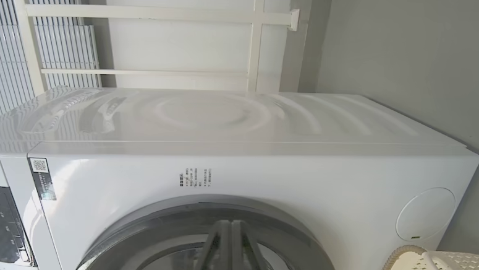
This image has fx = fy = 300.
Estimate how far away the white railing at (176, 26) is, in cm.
98.0
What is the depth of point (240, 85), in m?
1.165
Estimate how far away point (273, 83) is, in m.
1.175
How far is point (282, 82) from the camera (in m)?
1.165
